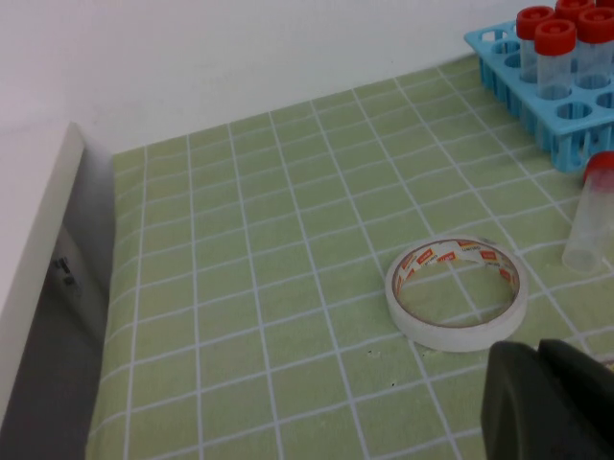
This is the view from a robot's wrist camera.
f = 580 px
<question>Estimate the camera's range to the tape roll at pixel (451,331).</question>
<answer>37.6 cm.</answer>
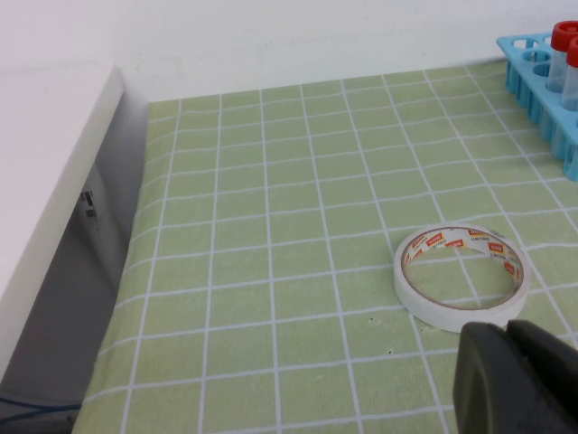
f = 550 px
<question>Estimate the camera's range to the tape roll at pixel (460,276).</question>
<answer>42.3 cm.</answer>
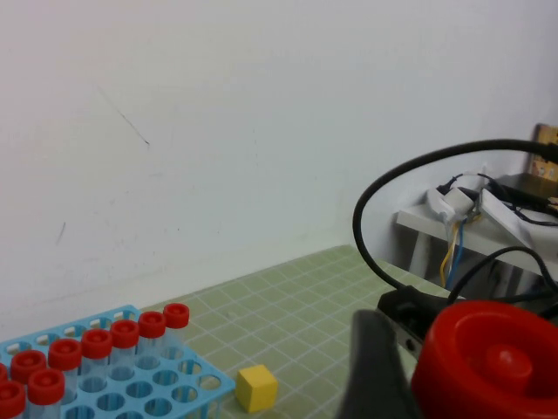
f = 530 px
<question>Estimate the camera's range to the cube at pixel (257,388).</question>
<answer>51.0 cm.</answer>
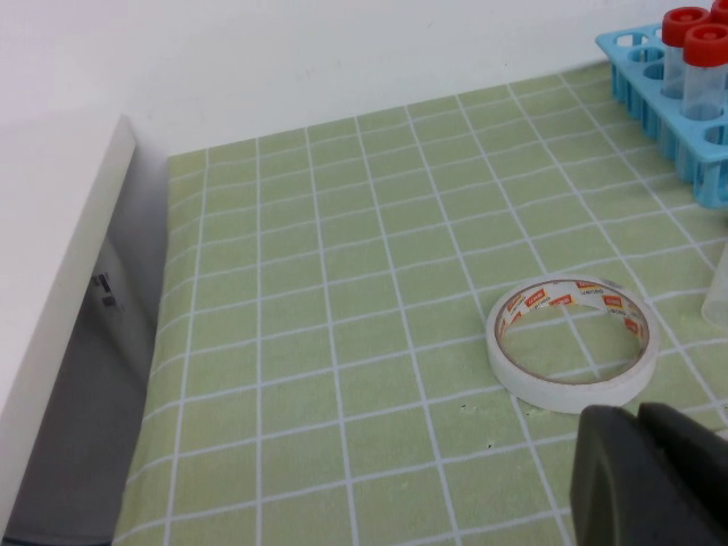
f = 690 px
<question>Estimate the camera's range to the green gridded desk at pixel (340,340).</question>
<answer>45.7 cm.</answer>
